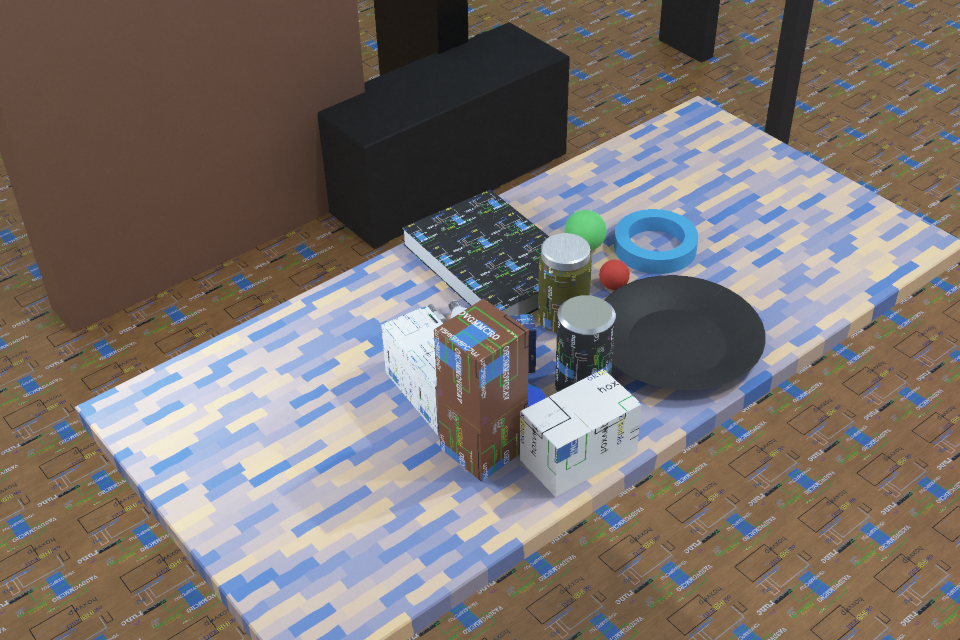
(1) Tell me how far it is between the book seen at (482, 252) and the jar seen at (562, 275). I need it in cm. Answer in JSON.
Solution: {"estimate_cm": 18}
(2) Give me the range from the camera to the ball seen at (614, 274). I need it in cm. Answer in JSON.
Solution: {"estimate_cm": 159}
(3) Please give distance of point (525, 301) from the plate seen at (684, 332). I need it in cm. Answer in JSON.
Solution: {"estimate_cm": 20}
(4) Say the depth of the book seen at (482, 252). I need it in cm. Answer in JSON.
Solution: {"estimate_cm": 163}
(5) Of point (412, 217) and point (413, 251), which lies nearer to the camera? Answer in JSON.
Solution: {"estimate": "point (413, 251)"}
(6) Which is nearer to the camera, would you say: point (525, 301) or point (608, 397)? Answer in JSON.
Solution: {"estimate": "point (608, 397)"}
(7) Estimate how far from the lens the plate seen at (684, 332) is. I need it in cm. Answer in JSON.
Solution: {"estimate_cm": 155}
